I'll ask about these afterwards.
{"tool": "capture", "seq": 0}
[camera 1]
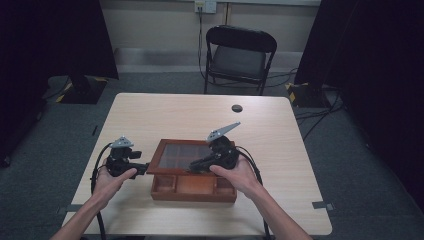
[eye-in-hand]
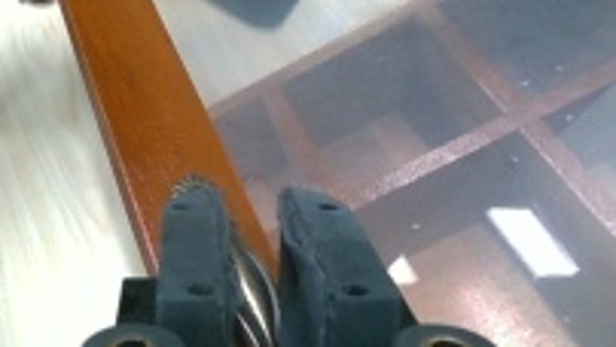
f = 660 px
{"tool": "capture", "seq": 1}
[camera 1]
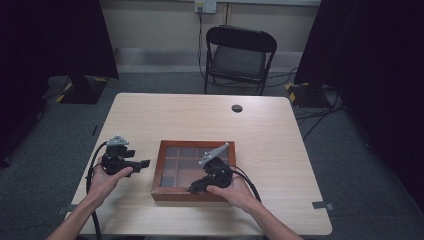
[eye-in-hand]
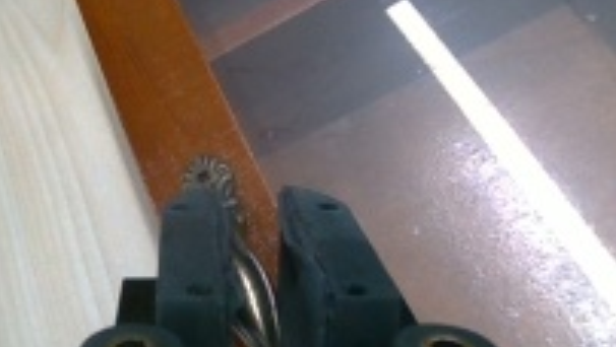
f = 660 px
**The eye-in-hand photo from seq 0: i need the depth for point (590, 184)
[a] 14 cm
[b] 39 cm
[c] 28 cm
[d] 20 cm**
d

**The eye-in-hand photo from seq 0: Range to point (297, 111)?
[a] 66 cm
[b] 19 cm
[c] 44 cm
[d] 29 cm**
b

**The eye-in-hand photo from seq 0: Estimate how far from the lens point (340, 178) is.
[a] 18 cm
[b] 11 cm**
a

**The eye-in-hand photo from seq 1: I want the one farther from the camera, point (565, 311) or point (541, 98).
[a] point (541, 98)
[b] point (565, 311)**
a

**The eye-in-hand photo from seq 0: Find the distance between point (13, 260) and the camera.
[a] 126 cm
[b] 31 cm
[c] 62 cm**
b

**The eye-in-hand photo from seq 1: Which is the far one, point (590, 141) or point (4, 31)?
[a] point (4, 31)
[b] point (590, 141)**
a

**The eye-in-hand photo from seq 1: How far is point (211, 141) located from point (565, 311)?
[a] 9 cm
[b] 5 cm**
a

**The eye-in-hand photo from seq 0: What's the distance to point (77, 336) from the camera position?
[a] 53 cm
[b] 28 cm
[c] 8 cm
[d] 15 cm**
b

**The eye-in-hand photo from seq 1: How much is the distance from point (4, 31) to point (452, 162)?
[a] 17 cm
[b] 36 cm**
a

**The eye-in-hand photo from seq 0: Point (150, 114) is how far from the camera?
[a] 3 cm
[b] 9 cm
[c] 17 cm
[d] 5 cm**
c

